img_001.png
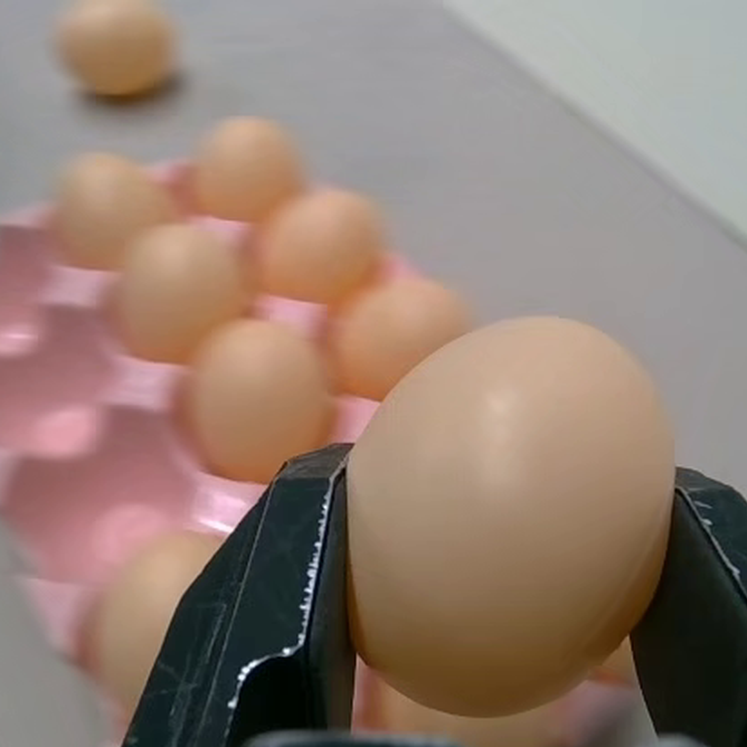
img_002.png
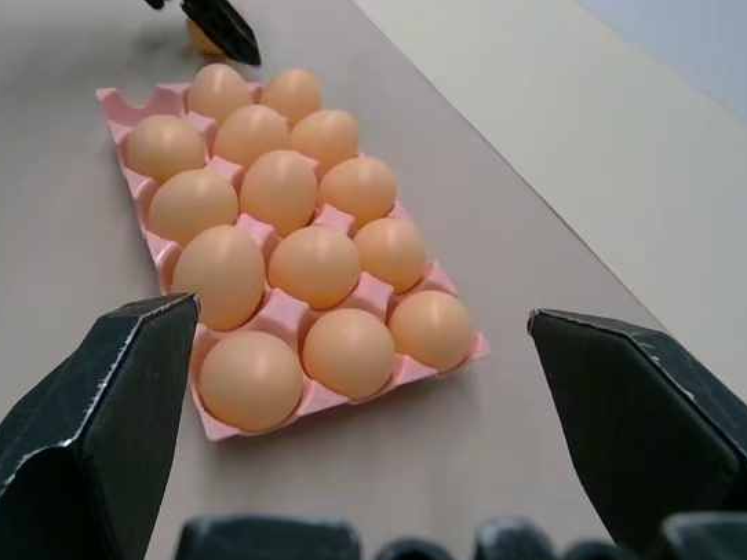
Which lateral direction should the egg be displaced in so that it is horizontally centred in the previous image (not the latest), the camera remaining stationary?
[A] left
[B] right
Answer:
[A] left
